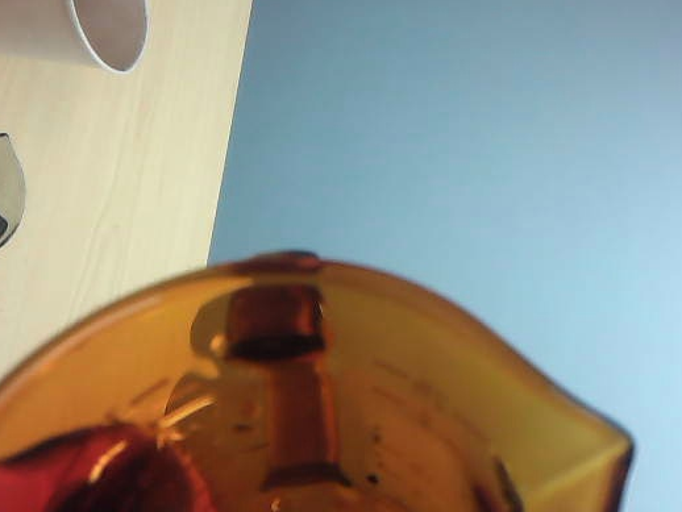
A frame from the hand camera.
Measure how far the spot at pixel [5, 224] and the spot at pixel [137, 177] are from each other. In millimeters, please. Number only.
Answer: 234
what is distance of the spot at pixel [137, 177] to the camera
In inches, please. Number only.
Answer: 21.3
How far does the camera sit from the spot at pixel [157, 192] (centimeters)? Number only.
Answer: 57.9
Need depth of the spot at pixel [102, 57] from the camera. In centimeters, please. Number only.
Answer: 34.3
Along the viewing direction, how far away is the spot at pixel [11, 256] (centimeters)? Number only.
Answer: 39.6
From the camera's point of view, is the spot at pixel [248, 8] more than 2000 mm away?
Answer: no
